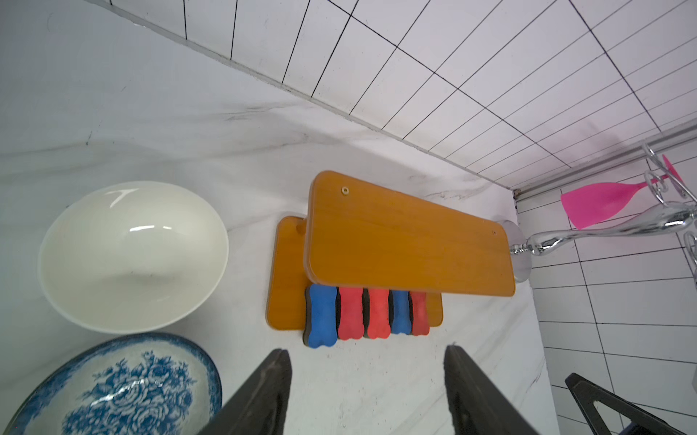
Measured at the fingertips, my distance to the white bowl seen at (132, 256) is 26.9 centimeters.
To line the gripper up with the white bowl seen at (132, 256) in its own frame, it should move 22.5 centimeters to the left and 5.3 centimeters down.
